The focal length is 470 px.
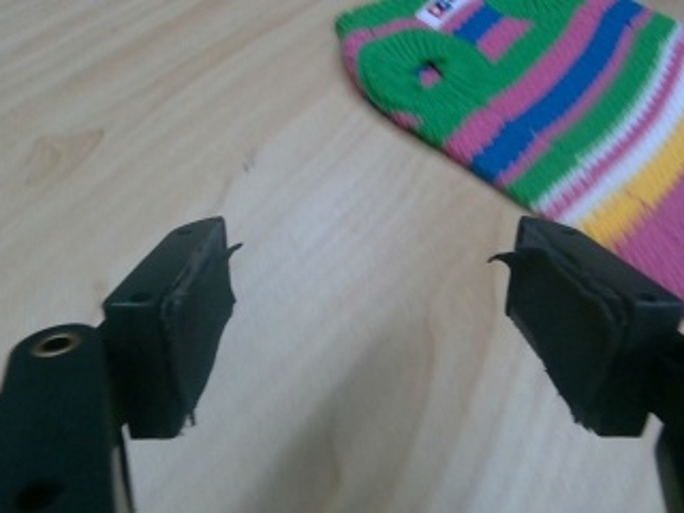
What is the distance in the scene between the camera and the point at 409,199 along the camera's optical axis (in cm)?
19.2

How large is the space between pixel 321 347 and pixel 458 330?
0.049 meters

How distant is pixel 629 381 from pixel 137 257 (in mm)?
159

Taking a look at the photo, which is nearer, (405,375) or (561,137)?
(405,375)

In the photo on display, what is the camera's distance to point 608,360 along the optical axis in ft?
0.240

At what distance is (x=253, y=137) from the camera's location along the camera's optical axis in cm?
20.6

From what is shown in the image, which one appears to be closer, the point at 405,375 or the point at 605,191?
the point at 405,375

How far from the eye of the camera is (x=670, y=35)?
249mm

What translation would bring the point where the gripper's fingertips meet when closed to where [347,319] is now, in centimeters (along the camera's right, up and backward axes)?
(-0.7, -2.0, -5.2)

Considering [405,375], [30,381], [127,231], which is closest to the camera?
[30,381]

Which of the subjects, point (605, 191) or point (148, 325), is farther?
point (605, 191)

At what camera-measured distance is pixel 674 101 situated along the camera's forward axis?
223 mm

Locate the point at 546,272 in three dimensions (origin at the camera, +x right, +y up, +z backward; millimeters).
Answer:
(39, -3, -90)

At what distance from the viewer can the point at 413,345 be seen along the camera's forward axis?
161mm

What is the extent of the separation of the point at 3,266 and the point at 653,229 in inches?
9.84

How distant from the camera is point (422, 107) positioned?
0.209 m

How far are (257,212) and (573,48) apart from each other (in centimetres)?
18.5

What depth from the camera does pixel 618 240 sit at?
0.182m

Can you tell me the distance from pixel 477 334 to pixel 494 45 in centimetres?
15.4

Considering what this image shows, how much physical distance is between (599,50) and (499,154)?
0.326 ft

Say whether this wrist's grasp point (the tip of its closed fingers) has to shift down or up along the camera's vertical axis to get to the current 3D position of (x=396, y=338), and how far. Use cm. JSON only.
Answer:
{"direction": "down", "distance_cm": 2.7}

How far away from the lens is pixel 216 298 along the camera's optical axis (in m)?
0.093

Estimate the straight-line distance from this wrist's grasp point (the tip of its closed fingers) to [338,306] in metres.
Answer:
0.058

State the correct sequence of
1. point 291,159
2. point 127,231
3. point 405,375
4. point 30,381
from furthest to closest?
point 291,159 > point 127,231 > point 405,375 > point 30,381

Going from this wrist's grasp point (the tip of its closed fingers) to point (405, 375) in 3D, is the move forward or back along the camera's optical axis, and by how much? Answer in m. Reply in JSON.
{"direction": "forward", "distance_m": 0.044}

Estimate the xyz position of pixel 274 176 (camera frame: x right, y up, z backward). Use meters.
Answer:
(-0.028, 0.034, -0.196)

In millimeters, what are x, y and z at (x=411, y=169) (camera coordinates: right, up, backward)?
(30, 37, -200)
